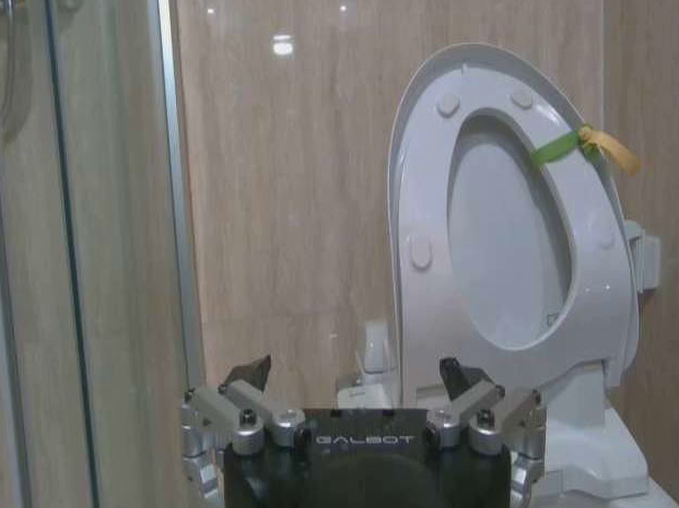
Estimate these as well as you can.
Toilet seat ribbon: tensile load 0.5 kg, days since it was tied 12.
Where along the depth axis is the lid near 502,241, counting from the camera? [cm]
around 64.3 cm
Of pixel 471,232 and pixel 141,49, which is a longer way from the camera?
pixel 141,49
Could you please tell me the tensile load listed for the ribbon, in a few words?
0.5 kg
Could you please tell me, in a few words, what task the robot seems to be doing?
Handling a toilet seat
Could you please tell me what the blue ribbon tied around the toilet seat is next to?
The ribbon tied around the seat is actually green and yellow, not blue, and it is next to the wall.
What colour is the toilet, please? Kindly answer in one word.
White
